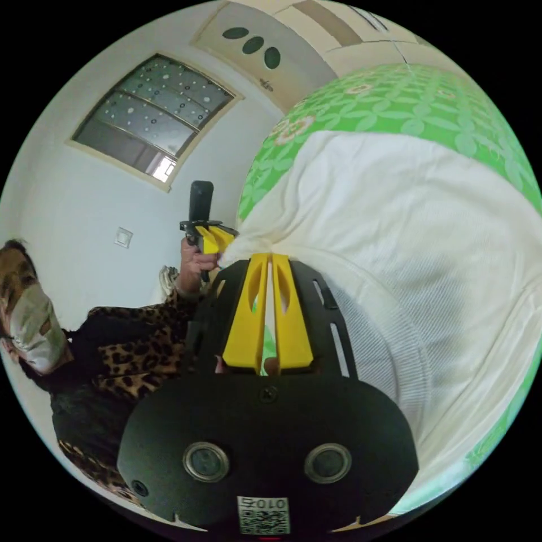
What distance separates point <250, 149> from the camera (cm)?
Roughly 132.4 cm from the viewpoint.
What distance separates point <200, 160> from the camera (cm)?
Roughly 115.0 cm from the viewpoint.
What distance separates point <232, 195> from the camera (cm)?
Roughly 145.1 cm from the viewpoint.
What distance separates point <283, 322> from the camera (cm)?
Roughly 7.5 cm from the viewpoint.
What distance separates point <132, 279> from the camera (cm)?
Roughly 122.2 cm from the viewpoint.
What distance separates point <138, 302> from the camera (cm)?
Roughly 132.9 cm from the viewpoint.
